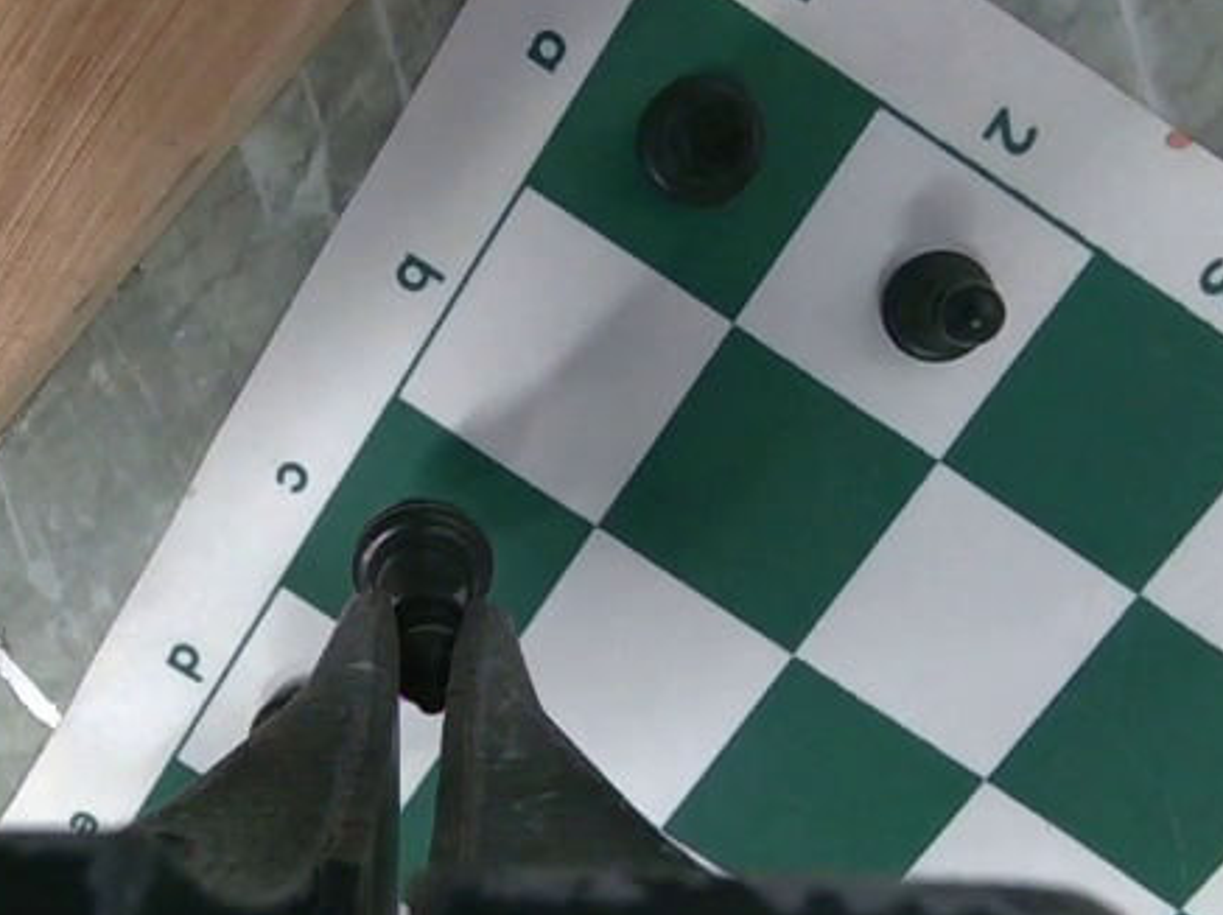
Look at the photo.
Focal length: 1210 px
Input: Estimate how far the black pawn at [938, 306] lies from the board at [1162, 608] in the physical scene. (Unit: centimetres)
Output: approximately 6.0 cm
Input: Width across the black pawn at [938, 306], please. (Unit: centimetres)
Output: approximately 1.4 cm
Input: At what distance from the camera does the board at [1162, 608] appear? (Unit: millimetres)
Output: approximately 181 mm
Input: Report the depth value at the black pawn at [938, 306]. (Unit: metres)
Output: approximately 0.166 m
